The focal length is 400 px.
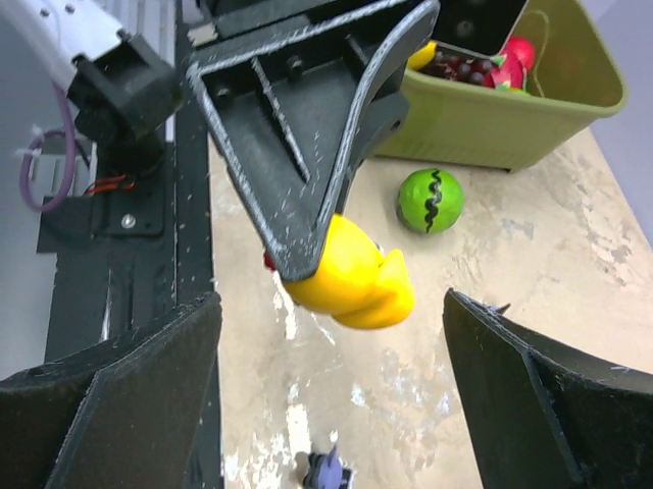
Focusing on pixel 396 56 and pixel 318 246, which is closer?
pixel 318 246

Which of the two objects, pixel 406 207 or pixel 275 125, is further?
pixel 406 207

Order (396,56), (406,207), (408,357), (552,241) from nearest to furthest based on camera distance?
1. (396,56)
2. (408,357)
3. (406,207)
4. (552,241)

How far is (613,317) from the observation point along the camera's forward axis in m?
0.575

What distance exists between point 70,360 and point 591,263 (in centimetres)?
69.0

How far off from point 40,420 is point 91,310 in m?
0.373

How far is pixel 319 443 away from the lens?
0.395 meters

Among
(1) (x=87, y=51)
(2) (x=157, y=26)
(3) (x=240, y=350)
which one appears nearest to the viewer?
(1) (x=87, y=51)

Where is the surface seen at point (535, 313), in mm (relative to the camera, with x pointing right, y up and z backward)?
(270, -84, -536)

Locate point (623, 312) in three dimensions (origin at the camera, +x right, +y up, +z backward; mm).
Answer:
(426, -91, -585)

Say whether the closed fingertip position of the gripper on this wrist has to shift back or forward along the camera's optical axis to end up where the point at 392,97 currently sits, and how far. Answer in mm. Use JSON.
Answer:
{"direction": "forward", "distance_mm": 66}

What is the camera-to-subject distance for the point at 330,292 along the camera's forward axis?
14.6cm

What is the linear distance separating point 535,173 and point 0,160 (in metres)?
0.725

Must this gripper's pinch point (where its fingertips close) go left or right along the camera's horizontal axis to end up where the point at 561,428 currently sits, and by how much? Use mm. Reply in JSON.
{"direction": "right", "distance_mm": 42}

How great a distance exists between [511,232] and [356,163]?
1.486ft

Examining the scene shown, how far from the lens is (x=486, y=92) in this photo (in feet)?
1.425

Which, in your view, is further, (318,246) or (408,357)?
(408,357)

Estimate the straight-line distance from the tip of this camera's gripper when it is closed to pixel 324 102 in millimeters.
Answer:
73

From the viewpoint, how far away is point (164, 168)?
464 millimetres

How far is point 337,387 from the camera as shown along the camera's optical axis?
42.3 cm

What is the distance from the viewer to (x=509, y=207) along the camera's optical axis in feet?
2.001

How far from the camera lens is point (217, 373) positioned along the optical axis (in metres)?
0.396

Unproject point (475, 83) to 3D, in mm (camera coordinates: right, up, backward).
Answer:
(183, 218, -516)

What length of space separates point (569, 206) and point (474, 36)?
1.806 ft

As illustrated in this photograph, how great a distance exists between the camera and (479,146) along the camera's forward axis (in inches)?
21.42

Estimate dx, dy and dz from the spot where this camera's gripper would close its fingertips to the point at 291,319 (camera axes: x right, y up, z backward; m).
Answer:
(-0.046, -0.057, -0.291)

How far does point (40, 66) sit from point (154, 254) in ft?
0.919
